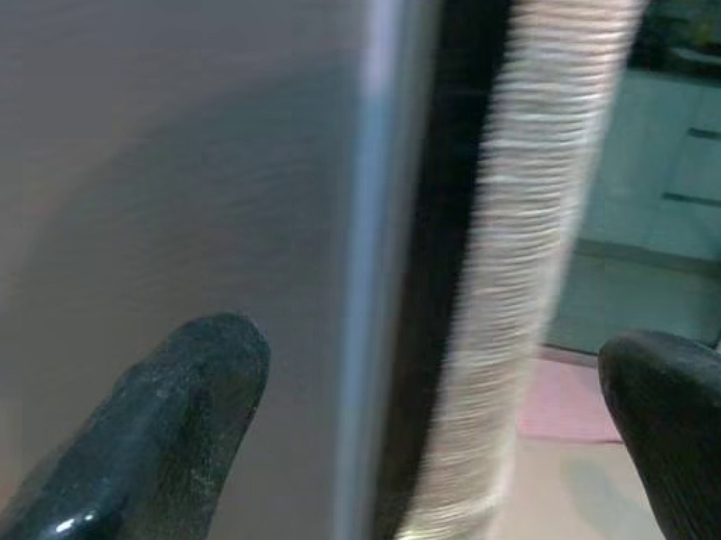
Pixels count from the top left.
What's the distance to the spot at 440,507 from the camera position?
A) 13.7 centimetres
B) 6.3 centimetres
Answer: A
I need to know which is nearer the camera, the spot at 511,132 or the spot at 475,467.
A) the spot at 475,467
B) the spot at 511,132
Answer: B
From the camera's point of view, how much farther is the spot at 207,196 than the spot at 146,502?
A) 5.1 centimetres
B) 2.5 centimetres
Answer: A
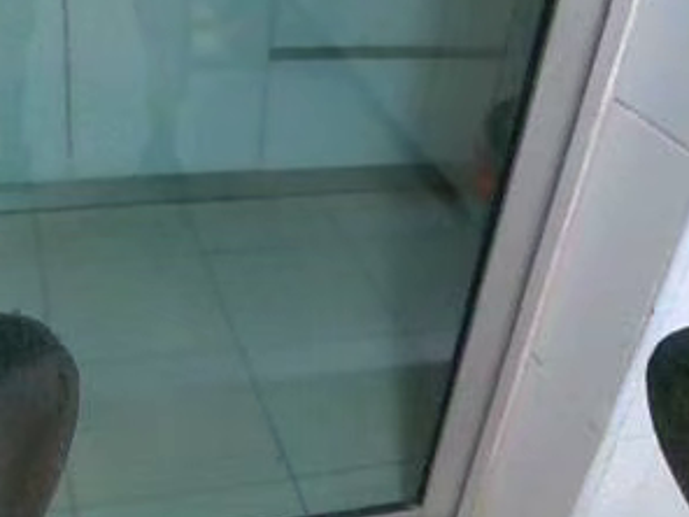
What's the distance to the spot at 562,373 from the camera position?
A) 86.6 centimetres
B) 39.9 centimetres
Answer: A
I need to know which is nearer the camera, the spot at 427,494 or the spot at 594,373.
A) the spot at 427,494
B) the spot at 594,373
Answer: B
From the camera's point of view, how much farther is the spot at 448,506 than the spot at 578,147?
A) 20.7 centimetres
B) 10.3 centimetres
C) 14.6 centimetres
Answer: A
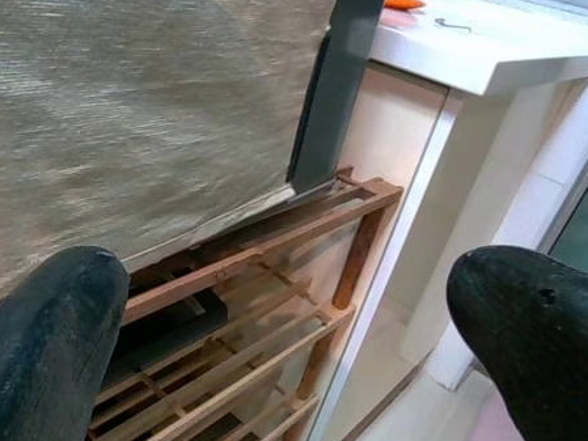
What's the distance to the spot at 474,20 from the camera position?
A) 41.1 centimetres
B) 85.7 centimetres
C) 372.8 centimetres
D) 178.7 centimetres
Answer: B
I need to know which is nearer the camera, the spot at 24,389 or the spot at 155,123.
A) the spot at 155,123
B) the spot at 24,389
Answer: B
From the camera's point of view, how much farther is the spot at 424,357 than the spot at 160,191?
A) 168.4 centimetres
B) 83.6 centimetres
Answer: B
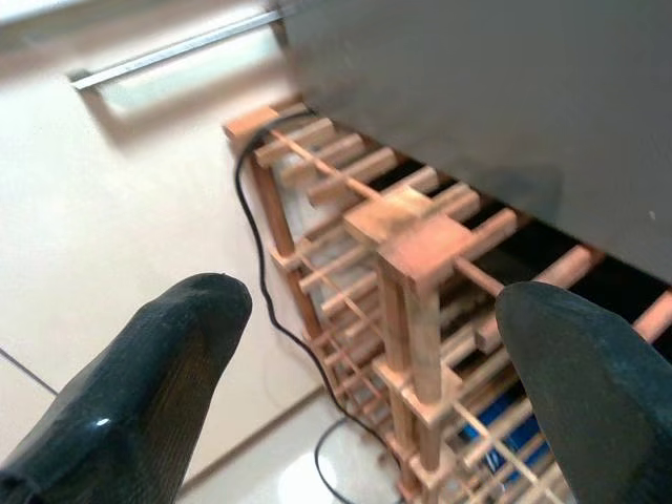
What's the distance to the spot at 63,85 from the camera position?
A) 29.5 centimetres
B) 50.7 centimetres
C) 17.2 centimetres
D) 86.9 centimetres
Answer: A
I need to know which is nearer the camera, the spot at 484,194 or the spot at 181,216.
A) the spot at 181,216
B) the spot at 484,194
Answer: B
